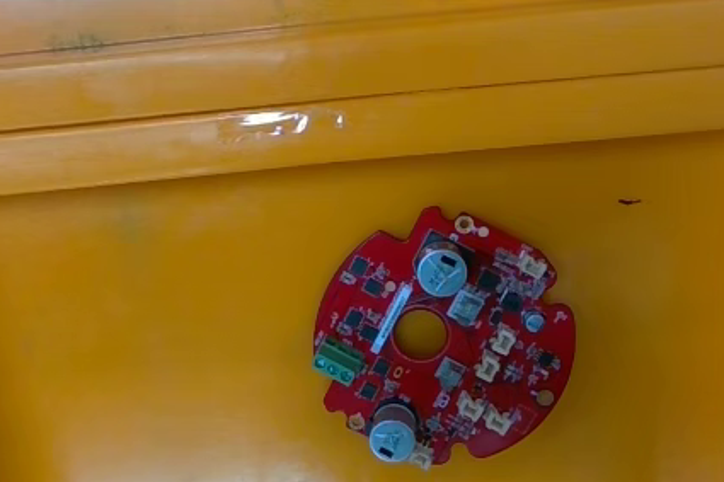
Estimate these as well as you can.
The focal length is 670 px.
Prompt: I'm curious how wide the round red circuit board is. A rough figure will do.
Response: 9 cm

